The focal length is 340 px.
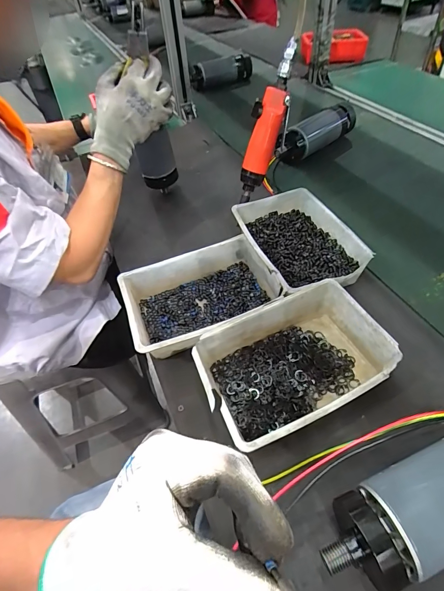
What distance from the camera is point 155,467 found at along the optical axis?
0.19 meters

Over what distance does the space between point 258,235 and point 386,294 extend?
8.56 inches

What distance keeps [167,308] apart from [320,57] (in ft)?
3.29

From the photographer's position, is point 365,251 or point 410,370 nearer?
point 410,370

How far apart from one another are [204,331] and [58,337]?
1.284ft

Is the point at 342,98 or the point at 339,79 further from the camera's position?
the point at 339,79

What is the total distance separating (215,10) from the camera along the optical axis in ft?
6.66

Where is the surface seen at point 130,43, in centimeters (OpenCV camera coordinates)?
(-13.1, -36.3, 48.3)

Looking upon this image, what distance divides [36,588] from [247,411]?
228 millimetres

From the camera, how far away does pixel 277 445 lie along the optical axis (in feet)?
1.18

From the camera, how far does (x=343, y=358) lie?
417 mm

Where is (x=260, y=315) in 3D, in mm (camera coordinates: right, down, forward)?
(48, 25, 417)

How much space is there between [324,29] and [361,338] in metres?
0.99

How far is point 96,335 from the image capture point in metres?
0.68

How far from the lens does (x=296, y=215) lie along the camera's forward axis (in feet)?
1.96

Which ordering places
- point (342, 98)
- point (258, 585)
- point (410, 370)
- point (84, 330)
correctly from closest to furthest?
point (258, 585), point (410, 370), point (84, 330), point (342, 98)

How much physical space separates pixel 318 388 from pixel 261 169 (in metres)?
0.36

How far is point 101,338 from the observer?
68.6cm

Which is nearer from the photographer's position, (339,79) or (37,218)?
(37,218)

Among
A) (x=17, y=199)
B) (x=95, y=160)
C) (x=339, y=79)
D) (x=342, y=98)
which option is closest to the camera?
(x=17, y=199)

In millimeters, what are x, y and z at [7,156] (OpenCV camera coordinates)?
(-297, -192, 466)

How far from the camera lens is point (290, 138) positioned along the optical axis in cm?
73.5

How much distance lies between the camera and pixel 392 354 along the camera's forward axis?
366mm
